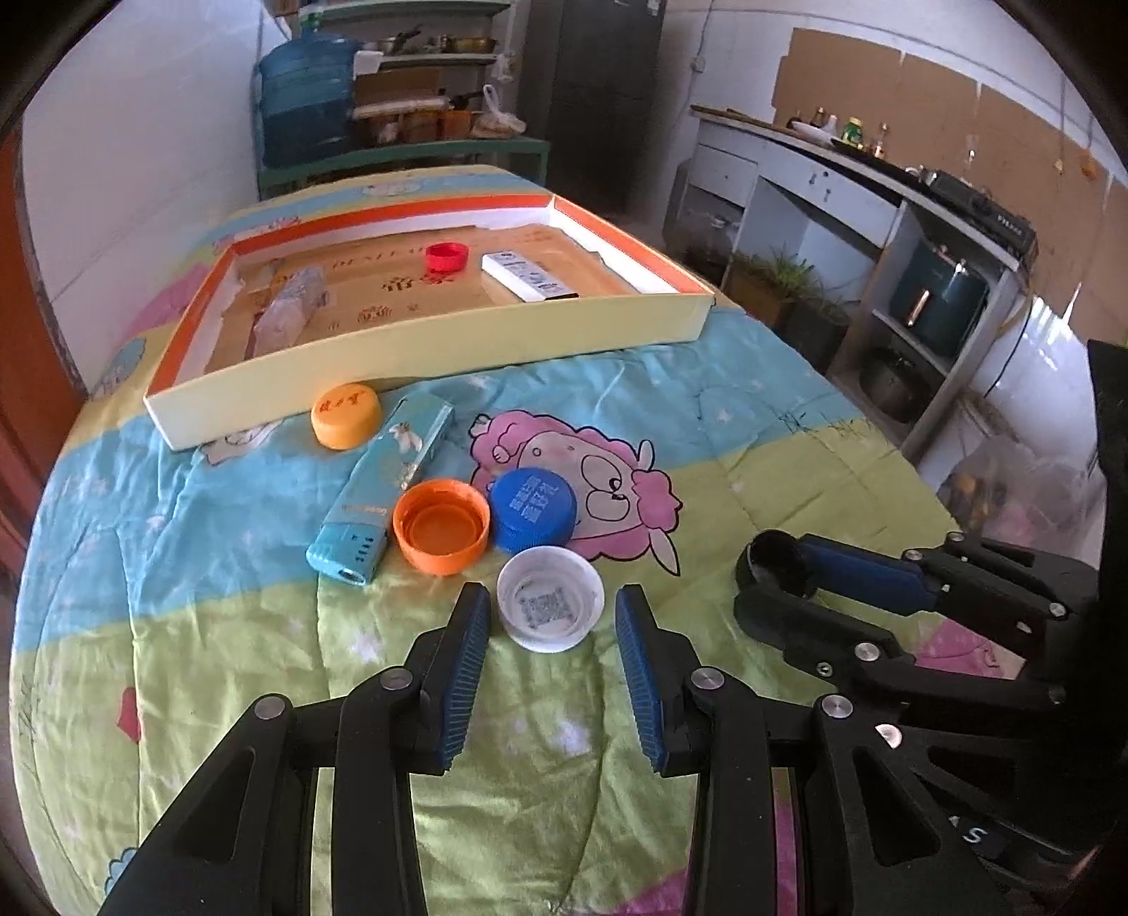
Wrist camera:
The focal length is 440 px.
**Suppose a tracker confused the two and placed the white cap near 550,592 at the orange cap near 346,415's location. In the image, is its error toward the right or left?**
Left.

**Suppose the lens faces north horizontally: is the orange cap near 346,415 more to the west or east of the image centre?**
West.

**If this photo were printed across a two-page spread, which page would the orange-rimmed box near 194,405 be on, left or right?**
Left.

